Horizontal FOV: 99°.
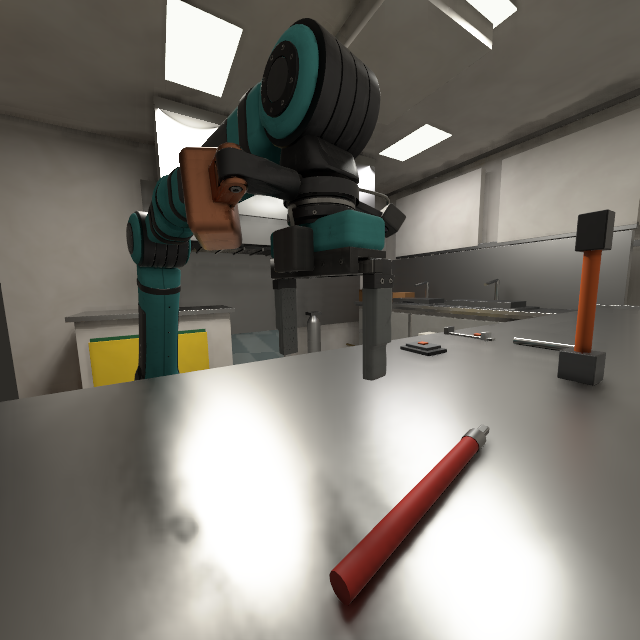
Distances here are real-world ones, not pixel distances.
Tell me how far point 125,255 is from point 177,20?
6.314 ft

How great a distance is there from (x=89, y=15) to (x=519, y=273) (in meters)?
3.476

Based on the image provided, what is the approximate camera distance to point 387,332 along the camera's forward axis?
216 millimetres

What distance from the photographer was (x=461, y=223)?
3087 millimetres

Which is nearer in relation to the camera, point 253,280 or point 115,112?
point 115,112

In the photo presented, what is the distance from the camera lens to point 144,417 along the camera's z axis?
0.363m

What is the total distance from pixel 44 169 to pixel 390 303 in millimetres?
3425

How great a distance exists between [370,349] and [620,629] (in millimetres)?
186

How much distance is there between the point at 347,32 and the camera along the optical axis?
4.750ft

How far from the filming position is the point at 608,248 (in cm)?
43.4

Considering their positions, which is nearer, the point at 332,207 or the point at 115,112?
the point at 332,207

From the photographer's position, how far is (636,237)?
6.799ft

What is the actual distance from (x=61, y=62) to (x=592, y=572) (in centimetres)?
291.4

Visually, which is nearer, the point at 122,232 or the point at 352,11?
the point at 352,11

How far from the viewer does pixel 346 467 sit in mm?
256

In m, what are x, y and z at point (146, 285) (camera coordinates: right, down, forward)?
(-0.402, -0.080, 0.629)

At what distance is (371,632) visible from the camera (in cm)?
13.4

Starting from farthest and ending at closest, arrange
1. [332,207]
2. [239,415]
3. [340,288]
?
1. [340,288]
2. [239,415]
3. [332,207]

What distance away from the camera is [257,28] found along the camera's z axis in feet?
4.877

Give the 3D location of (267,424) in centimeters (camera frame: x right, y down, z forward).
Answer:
(-6.6, 13.1, 33.9)

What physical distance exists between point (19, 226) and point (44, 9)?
1636 millimetres

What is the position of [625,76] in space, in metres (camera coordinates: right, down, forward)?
(2.124, -1.693, 1.886)

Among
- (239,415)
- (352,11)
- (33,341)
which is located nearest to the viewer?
(239,415)
